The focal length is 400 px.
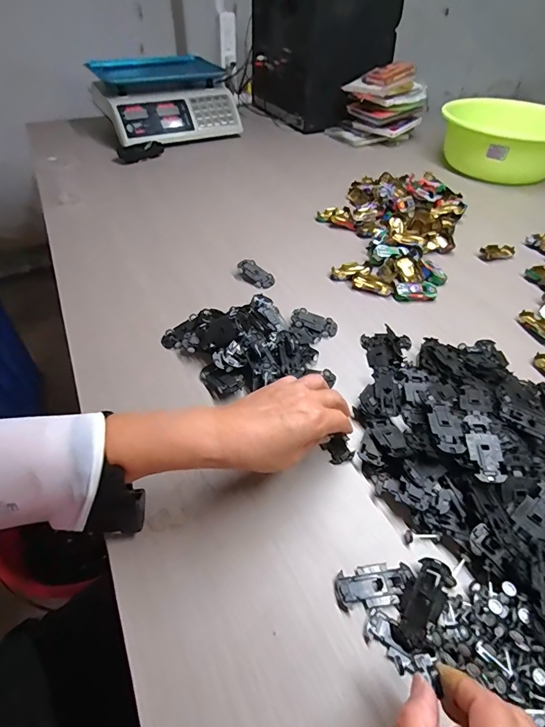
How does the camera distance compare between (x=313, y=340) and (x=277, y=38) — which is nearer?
(x=313, y=340)

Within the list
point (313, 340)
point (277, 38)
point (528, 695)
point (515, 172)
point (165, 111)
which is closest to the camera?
point (528, 695)

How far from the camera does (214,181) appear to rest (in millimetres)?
1048

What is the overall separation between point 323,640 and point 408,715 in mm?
84

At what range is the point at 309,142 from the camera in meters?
1.120

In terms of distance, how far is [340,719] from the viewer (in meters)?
0.264

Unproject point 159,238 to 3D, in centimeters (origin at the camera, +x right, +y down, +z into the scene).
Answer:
(-29.5, -32.7, 103.8)

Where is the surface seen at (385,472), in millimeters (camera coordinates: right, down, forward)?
(110, 106, 386)

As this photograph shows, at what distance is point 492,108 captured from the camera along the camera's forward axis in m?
0.879

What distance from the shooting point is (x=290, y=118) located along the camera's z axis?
114.1 centimetres

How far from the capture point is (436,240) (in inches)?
27.32

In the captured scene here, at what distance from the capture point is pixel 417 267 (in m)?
0.633

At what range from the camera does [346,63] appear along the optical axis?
3.498 feet

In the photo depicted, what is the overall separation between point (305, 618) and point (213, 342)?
299 mm

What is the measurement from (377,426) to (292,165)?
36.04 inches

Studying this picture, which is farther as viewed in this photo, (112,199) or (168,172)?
(168,172)

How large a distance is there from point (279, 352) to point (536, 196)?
85.5cm

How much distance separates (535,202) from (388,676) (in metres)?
1.027

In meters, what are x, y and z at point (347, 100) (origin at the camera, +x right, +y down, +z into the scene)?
(0.214, -0.749, 1.125)

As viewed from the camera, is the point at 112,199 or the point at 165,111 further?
the point at 165,111

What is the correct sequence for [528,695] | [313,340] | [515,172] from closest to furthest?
[528,695], [313,340], [515,172]

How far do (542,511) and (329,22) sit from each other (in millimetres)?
1170

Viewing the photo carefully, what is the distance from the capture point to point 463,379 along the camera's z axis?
1.495 ft
